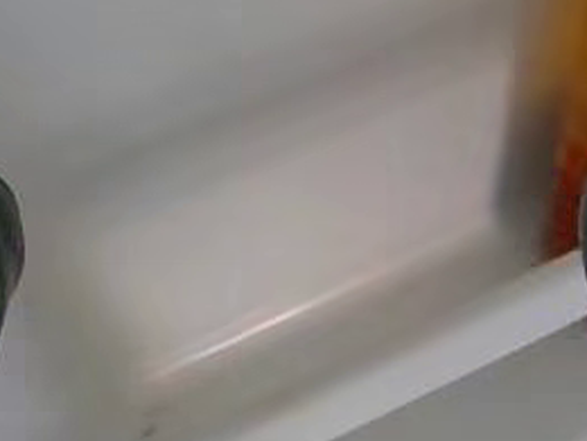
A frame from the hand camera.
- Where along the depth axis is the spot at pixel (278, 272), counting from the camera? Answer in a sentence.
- It's roughly 31 centimeters from the lens.
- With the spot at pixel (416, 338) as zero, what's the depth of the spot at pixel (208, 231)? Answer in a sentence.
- The spot at pixel (208, 231) sits 5 centimeters further back.
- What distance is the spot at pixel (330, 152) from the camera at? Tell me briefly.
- Roughly 27 centimeters.
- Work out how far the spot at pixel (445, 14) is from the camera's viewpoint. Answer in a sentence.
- I'd say 25 centimeters.
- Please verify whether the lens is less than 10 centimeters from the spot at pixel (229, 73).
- No
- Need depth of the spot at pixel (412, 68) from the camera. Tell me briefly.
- Looks like 26 centimeters.
